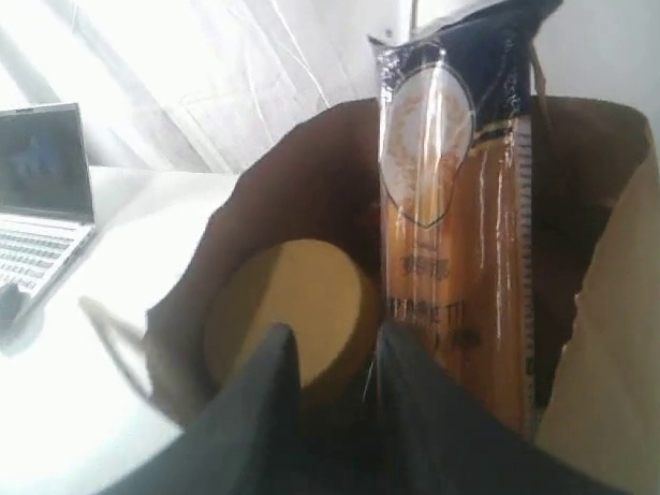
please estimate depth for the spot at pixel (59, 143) 82.8 cm
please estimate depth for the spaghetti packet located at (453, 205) 23.9 cm
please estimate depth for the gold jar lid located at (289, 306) 27.5 cm
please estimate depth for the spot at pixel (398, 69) 24.2 cm
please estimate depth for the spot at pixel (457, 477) 6.5 cm
